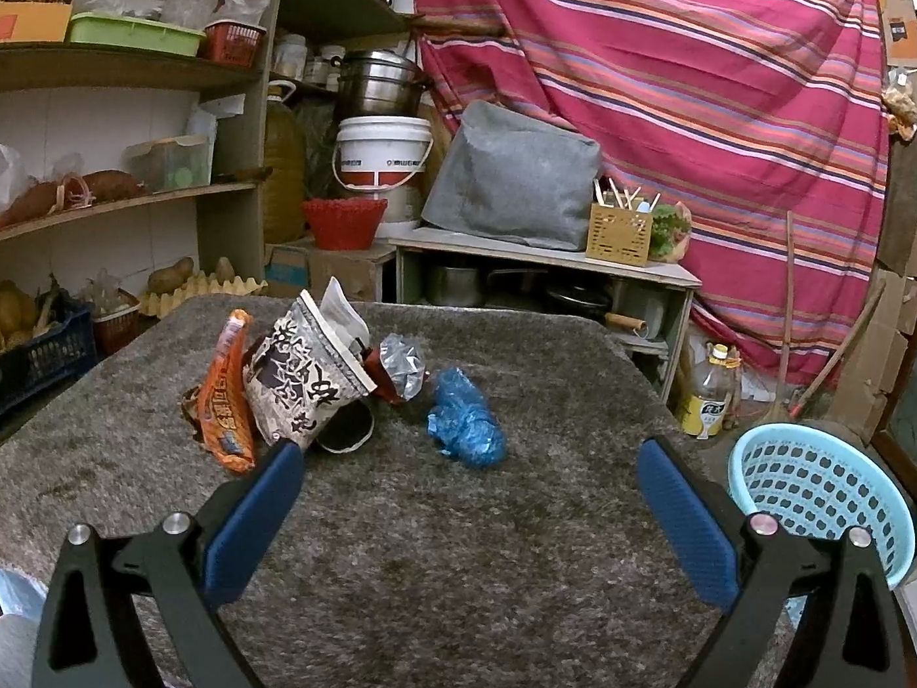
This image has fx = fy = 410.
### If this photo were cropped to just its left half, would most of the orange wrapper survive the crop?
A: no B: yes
B

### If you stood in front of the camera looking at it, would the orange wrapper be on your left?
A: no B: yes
A

